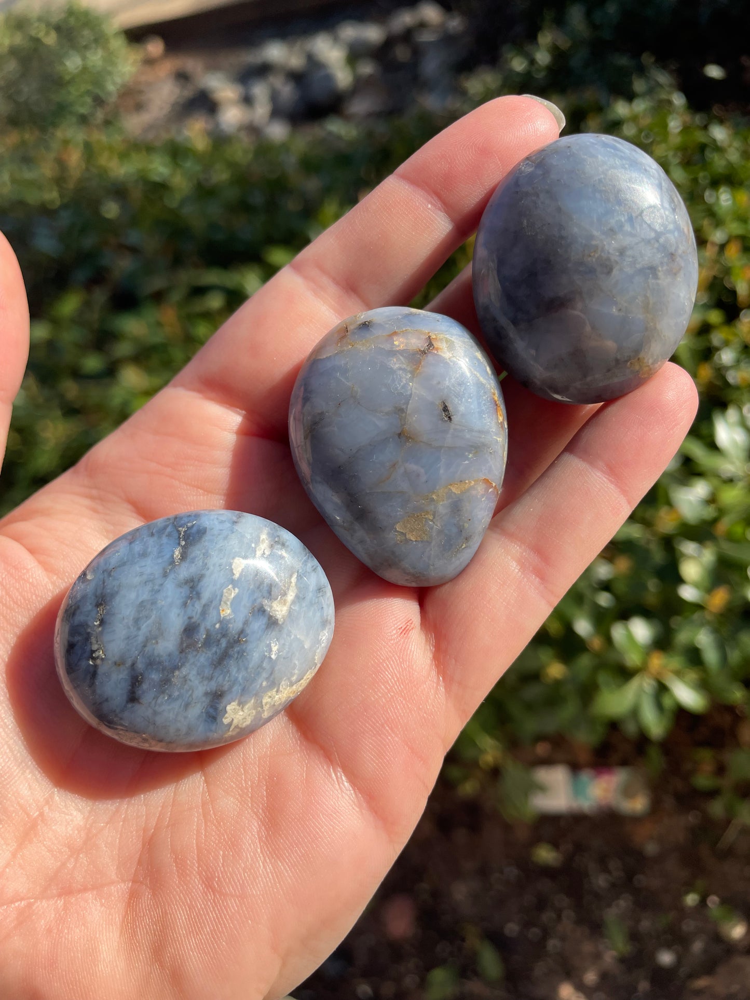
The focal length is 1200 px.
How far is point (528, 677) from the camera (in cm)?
26.2
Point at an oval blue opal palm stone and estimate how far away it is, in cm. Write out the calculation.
Position in the image: (401, 441)
Endpoints: (379, 309), (425, 585)
Size in the image = sqrt((425 - 379)^2 + (585 - 309)^2) = 280 px
Actual size ≈ 5.2 cm
Distance from the camera = focal length * actual size / size in the image = 1200 * 5.2 / 280 = 22.3 cm
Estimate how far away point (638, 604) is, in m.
0.254
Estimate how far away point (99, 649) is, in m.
0.209
